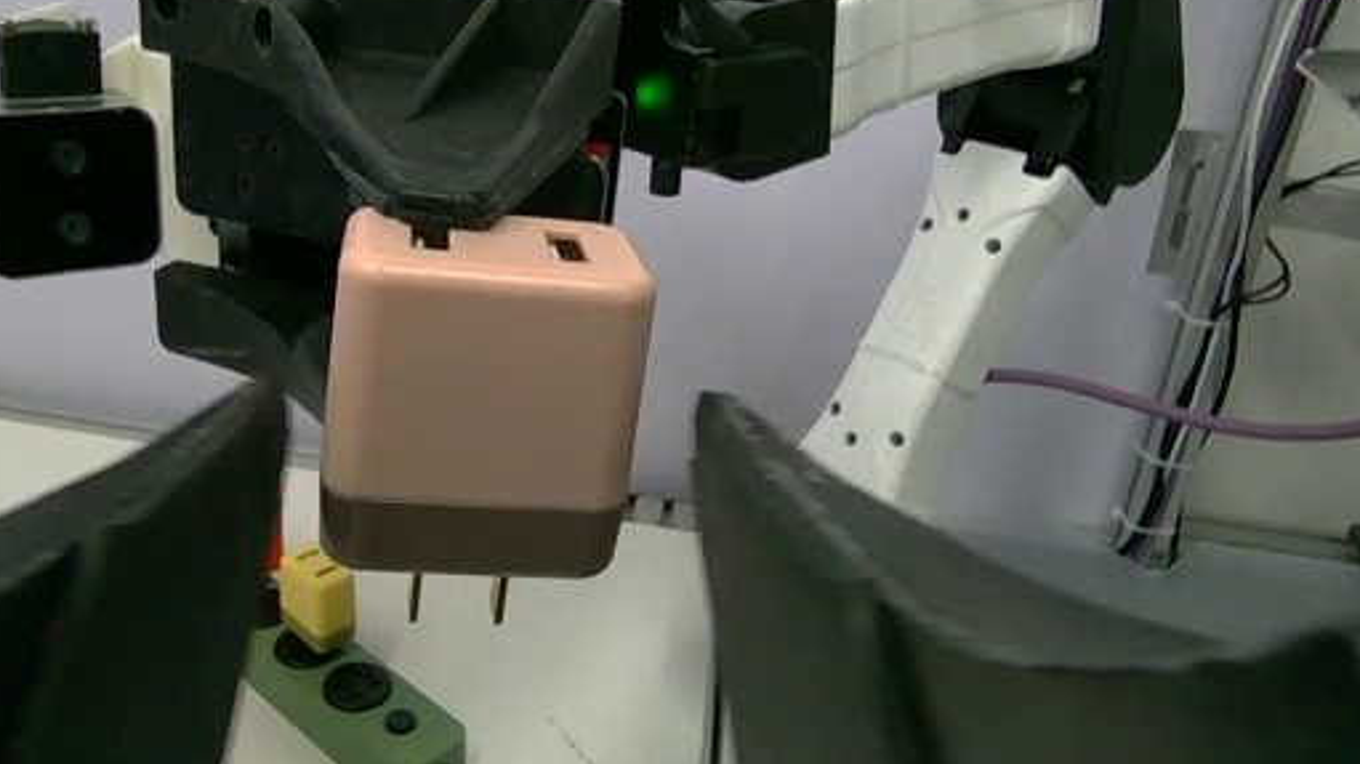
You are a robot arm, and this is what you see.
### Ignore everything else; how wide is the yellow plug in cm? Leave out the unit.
4.1

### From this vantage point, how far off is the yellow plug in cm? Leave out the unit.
54.6

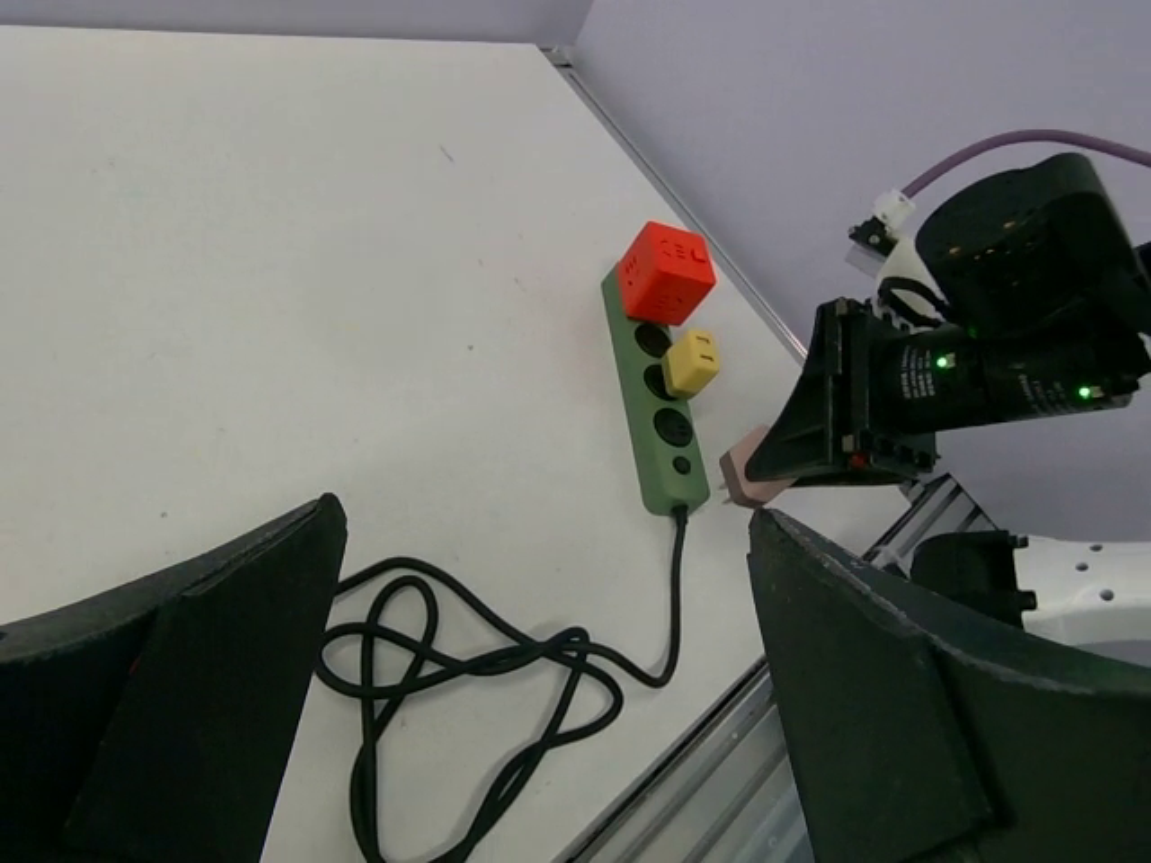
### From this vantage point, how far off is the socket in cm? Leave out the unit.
55.9

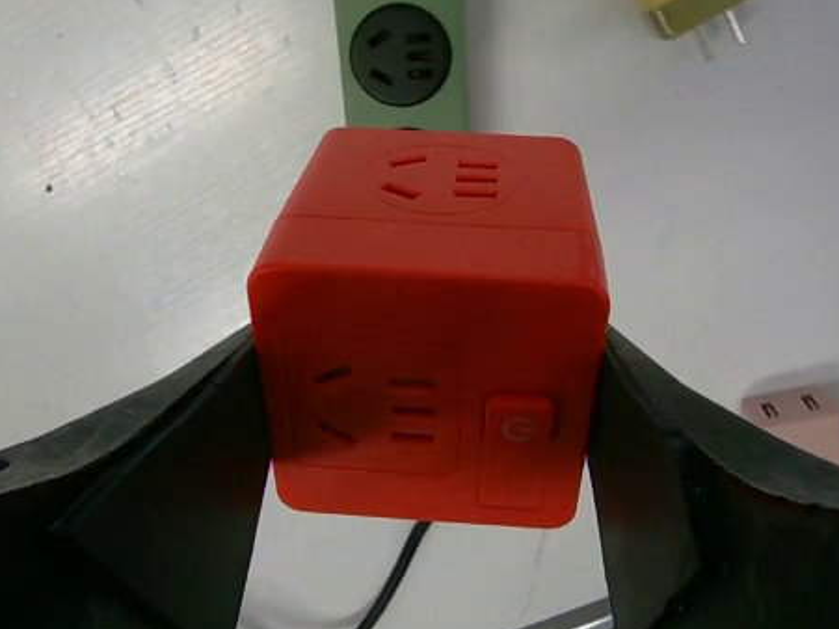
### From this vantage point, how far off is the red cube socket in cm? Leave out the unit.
11.7

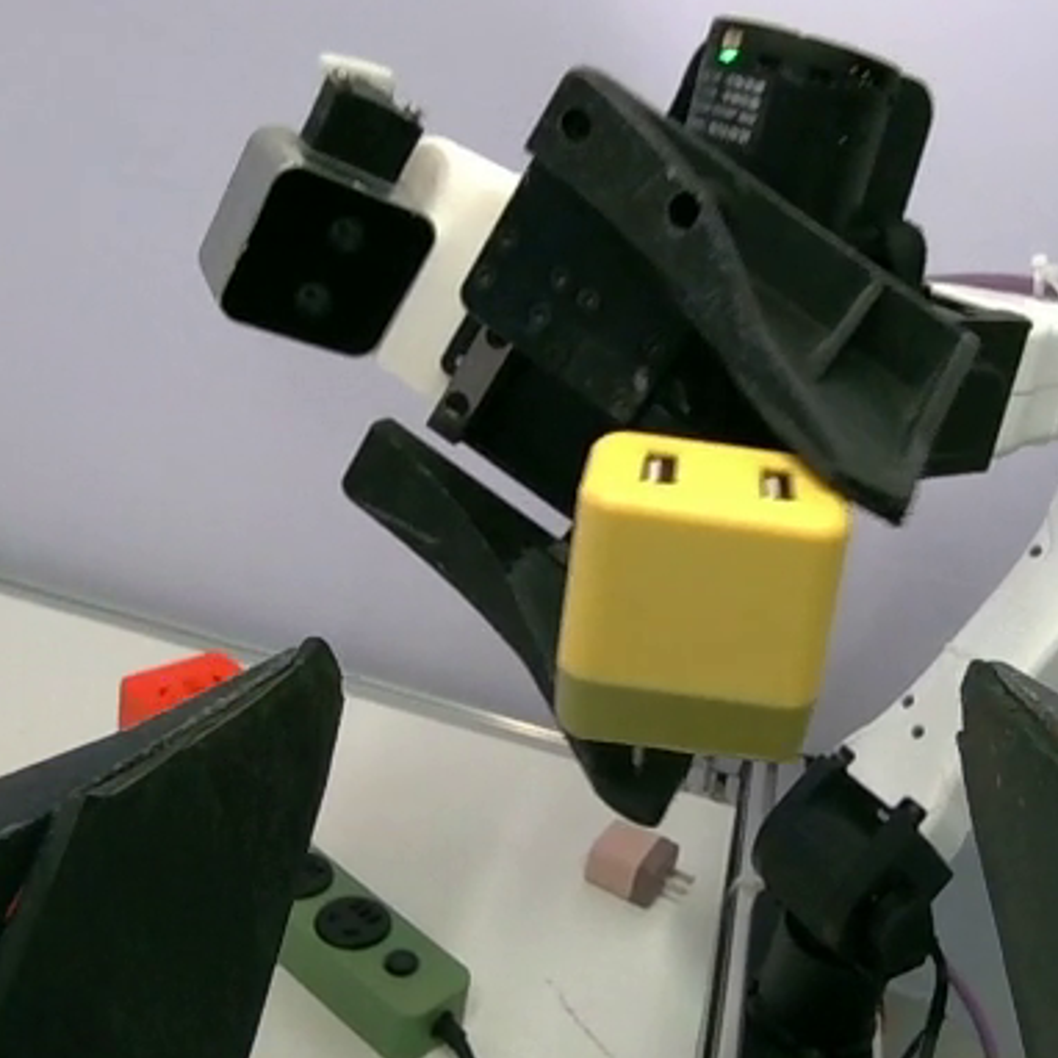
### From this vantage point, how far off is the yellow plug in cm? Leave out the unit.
15.6

